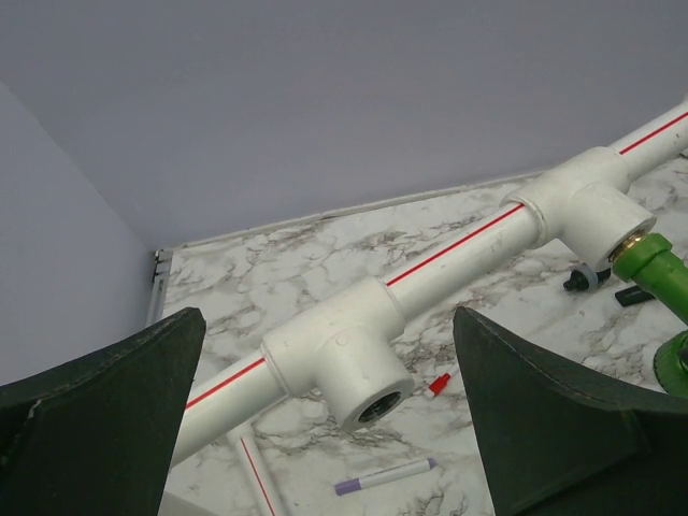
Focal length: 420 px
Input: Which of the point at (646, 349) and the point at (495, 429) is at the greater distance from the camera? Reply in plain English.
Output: The point at (646, 349) is the more distant one.
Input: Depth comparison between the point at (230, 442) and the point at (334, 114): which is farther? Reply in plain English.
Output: I'd go with the point at (334, 114).
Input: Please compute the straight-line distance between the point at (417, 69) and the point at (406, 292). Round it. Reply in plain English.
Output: I get 0.50 meters.
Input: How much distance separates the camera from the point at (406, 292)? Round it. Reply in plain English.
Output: About 0.20 meters.
